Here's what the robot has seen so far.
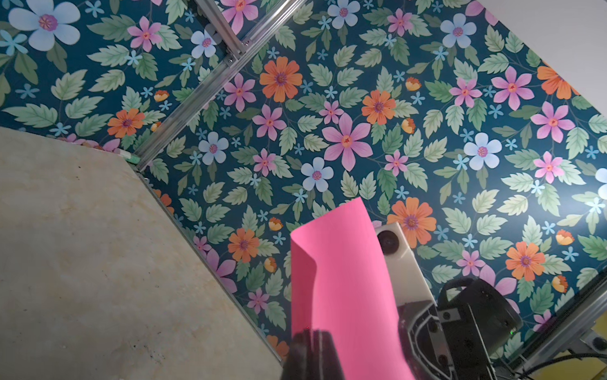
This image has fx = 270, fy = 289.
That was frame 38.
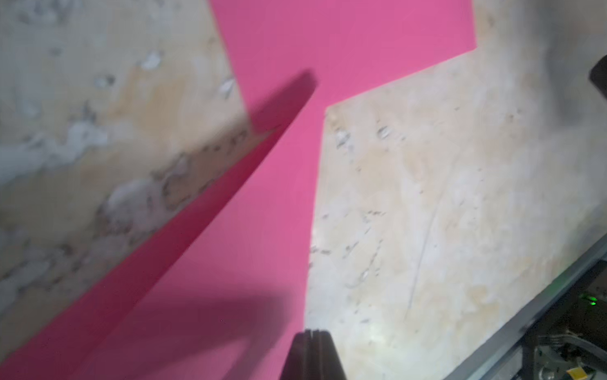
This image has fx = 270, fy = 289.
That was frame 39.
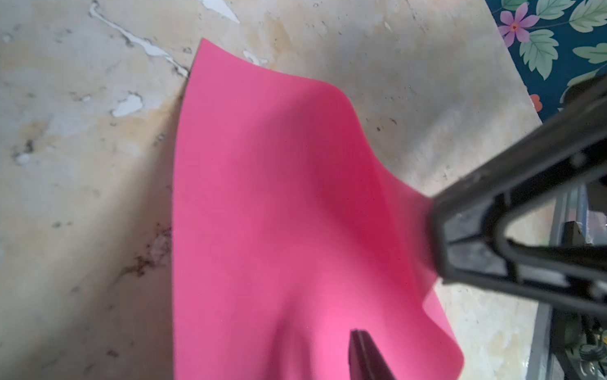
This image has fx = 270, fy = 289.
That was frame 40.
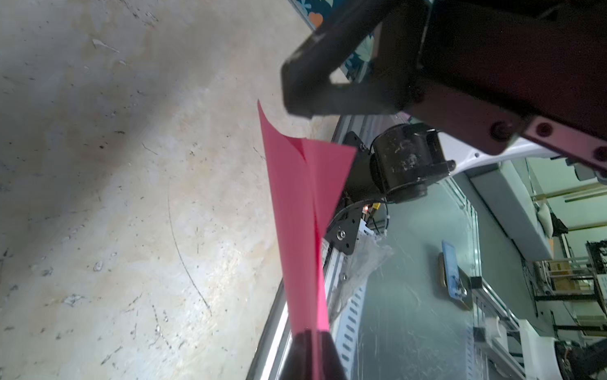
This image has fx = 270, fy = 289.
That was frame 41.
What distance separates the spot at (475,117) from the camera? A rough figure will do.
11 cm

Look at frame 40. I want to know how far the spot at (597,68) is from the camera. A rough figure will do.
43 cm

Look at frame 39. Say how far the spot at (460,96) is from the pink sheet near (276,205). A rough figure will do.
13 cm

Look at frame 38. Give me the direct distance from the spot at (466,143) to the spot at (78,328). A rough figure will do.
81 cm

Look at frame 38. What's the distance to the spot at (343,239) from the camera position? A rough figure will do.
16 cm

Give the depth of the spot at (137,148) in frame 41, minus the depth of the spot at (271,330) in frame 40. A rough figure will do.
15 cm

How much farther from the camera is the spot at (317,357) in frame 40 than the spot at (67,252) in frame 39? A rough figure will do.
3 cm

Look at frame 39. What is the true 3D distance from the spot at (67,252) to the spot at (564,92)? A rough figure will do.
34 cm

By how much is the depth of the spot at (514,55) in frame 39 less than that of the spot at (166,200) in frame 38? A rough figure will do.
63 cm

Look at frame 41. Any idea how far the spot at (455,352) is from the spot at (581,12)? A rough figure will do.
63 cm

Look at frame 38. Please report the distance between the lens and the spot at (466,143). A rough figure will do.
67 cm

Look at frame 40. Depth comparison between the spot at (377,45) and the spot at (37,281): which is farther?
the spot at (377,45)

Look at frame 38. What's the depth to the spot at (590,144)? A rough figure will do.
62 cm

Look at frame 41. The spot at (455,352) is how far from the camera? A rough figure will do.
54 cm

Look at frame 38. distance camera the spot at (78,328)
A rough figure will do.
35 cm

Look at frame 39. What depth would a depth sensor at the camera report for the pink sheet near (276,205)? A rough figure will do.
10 cm

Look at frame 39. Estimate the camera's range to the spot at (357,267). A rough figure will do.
13 cm

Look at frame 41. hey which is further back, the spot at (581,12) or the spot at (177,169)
the spot at (177,169)

